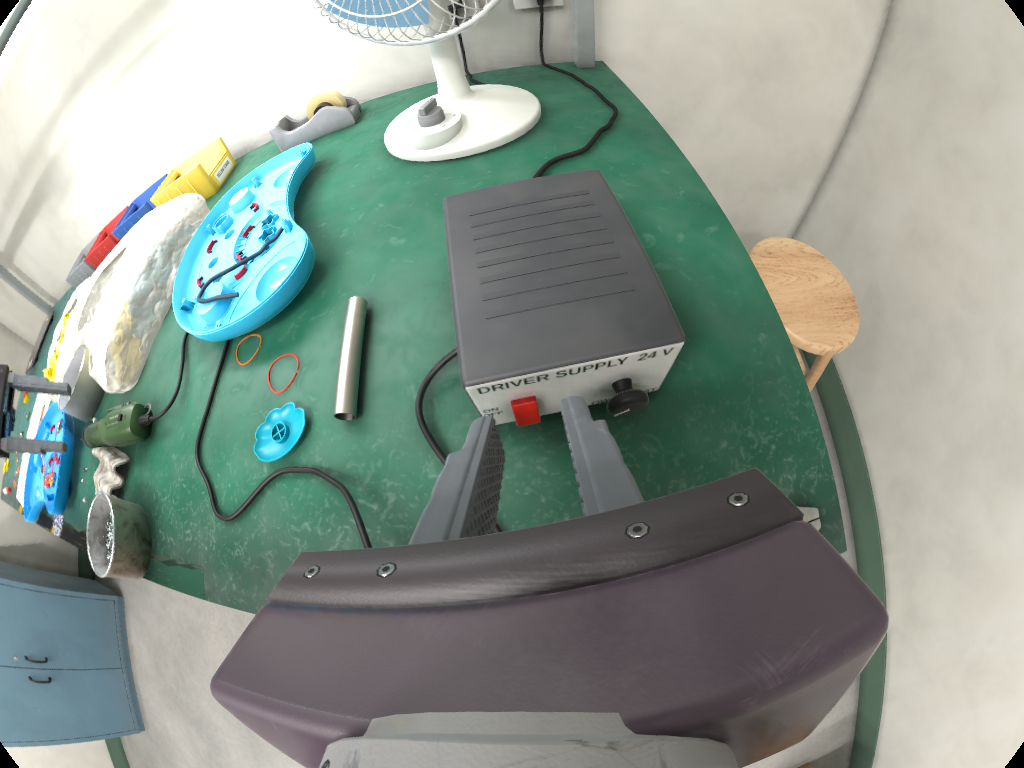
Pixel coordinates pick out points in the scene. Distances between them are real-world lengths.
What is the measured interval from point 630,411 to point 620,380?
0.02 metres

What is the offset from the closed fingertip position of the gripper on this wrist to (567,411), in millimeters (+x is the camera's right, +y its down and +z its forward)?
(14, -10, -23)

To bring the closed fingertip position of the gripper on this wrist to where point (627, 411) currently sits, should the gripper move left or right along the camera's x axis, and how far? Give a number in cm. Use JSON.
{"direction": "right", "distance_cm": 5.4}

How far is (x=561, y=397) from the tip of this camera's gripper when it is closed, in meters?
0.04

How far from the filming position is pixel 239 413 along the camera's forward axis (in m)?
0.27

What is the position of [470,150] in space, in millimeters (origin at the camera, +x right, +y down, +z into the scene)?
(-46, -259, 361)

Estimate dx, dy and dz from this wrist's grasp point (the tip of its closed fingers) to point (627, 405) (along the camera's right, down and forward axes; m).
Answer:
(0.051, -0.011, 0.009)

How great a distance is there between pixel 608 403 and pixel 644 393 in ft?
0.07

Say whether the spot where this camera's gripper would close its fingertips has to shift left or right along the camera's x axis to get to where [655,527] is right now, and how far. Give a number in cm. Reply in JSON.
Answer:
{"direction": "right", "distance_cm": 1.6}

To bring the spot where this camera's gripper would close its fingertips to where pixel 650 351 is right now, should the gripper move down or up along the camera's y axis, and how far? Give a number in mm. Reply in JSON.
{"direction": "up", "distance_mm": 38}

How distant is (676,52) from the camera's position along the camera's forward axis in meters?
0.47

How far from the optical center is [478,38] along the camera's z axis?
0.45 m

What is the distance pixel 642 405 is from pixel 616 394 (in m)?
0.02

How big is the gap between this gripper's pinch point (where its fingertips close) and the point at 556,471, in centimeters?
5.3

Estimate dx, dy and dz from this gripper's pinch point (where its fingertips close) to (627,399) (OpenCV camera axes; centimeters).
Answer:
(5.0, -1.4, 0.5)

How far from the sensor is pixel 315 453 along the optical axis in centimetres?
24.9

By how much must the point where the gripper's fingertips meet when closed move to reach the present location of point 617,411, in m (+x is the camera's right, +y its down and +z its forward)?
(0.047, -0.007, 0.015)

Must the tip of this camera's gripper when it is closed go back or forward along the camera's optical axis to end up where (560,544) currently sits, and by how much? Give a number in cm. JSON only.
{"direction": "back", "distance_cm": 11.9}

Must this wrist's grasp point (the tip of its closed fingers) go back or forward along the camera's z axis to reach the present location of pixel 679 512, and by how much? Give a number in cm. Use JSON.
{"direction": "back", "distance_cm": 12.1}

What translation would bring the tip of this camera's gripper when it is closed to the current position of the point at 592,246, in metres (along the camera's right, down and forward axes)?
(0.036, -0.101, 0.018)
